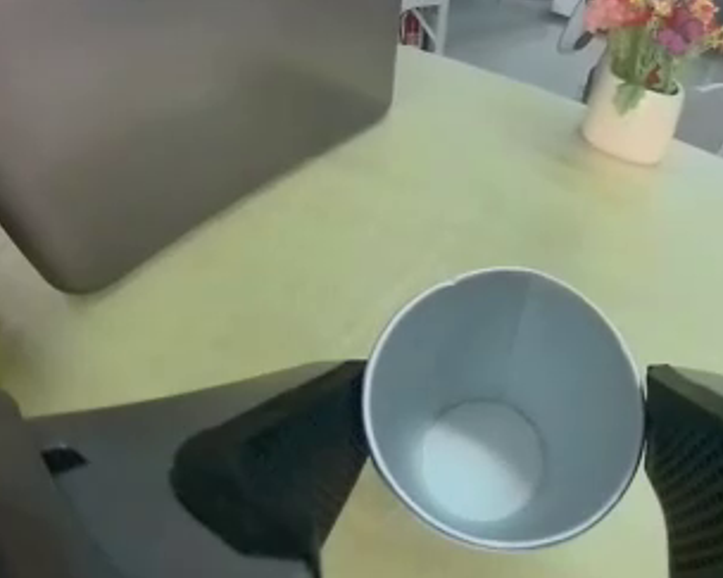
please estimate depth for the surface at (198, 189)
Roughly 244 mm
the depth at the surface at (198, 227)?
Roughly 262 mm
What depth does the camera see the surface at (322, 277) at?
Roughly 232 mm
